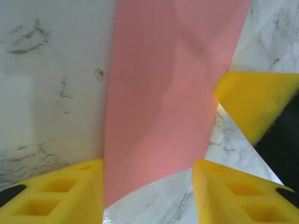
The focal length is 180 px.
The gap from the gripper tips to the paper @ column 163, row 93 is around 4.1 cm.
